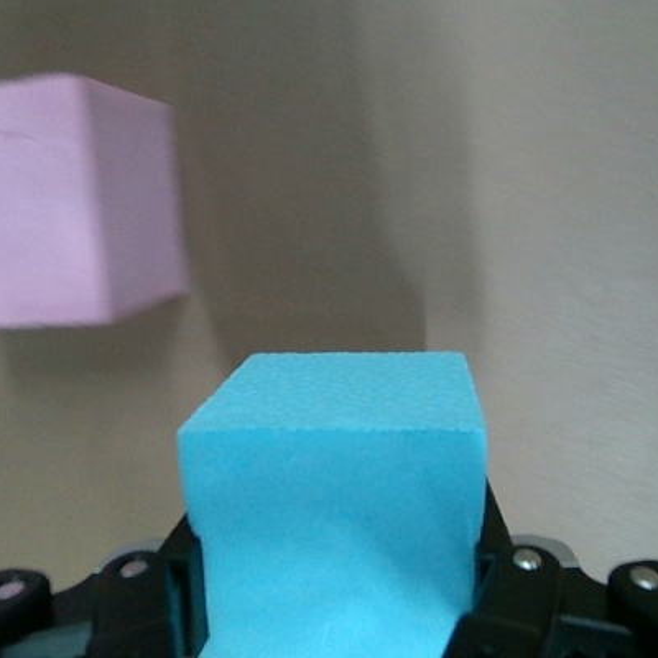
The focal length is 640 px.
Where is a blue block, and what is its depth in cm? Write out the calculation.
Position in the image: (334, 468)
Opposite edges: (186, 505), (482, 505)
Span in the image = 482 - 186 = 296 px
True span ~ 5.5 cm
Depth = focal length * true span / span in the image = 640 * 5.5 / 296 = 11.9 cm
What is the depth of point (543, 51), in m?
0.20
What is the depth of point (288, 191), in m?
0.21
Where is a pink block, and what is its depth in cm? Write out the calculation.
Position in the image: (23, 198)
Opposite edges: (12, 81), (33, 327)
Span in the image = sqrt((33 - 12)**2 + (327 - 81)**2) = 247 px
True span ~ 6.2 cm
Depth = focal length * true span / span in the image = 640 * 6.2 / 247 = 16.1 cm
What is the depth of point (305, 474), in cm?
11.5
